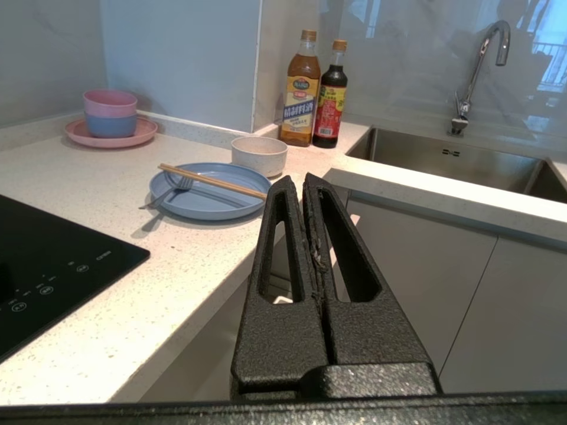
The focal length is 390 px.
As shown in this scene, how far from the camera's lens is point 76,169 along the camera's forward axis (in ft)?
2.265

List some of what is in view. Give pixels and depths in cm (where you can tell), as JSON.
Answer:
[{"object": "pale blue plate", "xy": [209, 192], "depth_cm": 65.0}, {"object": "silver fork", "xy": [168, 193], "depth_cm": 62.1}, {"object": "cream bowl", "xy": [258, 154]}]

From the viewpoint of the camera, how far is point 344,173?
0.846 m

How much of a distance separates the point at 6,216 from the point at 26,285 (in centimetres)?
18.0

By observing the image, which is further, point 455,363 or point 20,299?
point 455,363

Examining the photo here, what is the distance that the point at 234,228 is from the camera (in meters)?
0.567

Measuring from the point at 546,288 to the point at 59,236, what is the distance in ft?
2.953

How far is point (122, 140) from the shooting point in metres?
0.793

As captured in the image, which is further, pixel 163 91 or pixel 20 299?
pixel 163 91

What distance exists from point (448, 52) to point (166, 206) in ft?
3.391

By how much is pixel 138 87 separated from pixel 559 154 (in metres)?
1.168

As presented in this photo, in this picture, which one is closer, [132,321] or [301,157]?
[132,321]

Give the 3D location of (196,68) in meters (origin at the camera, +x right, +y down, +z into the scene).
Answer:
(-0.197, -0.323, 0.846)

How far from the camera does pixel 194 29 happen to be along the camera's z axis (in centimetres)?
80.7

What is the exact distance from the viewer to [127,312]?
0.377 m

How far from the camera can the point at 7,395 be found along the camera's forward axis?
0.916 ft

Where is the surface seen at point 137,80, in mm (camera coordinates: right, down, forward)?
(-361, -323, 916)

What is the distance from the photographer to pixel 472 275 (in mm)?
845
